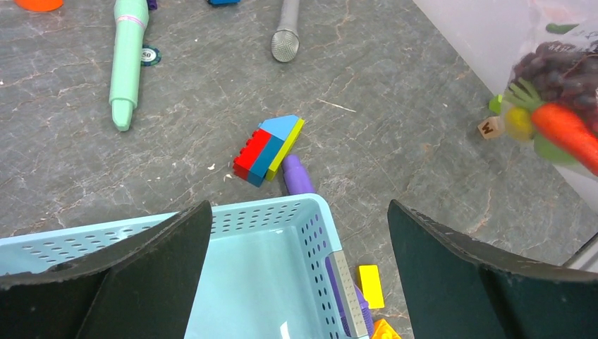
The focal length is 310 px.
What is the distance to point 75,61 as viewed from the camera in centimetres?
41.6

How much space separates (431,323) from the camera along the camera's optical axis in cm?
10.0

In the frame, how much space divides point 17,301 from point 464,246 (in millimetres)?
102

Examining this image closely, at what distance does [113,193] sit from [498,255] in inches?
15.12

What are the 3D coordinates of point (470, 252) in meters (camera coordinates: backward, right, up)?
(-0.084, 0.046, -0.023)

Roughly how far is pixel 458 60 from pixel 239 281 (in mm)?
639

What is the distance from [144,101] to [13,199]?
0.596 feet

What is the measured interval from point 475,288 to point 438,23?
798 mm

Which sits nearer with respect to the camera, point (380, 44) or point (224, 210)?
point (224, 210)

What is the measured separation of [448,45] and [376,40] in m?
0.190

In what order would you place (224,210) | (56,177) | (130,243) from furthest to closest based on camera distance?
(56,177)
(224,210)
(130,243)

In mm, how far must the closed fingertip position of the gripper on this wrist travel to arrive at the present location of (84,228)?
211

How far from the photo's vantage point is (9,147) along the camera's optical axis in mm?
345

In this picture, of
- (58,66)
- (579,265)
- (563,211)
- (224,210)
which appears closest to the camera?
(224,210)

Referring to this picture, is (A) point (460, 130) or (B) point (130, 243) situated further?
(A) point (460, 130)

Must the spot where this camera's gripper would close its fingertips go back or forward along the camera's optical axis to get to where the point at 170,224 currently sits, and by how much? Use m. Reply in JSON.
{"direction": "back", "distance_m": 0.039}

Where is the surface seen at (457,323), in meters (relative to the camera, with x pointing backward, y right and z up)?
(-0.084, 0.042, -0.042)

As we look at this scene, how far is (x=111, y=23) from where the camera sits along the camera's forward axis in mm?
461

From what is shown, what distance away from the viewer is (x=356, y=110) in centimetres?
51.4

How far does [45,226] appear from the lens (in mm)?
319

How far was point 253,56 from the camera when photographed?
0.508 meters

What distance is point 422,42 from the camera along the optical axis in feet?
2.166

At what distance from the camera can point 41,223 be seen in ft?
1.046

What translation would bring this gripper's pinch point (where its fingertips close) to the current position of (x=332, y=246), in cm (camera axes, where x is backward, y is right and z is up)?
(-15.5, 3.0, -5.7)

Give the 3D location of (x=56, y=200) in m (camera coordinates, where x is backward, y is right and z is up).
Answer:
(-0.333, -0.273, -0.033)

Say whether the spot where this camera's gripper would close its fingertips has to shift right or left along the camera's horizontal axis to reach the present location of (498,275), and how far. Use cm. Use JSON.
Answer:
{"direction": "right", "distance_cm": 4.4}

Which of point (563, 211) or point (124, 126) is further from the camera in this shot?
point (563, 211)
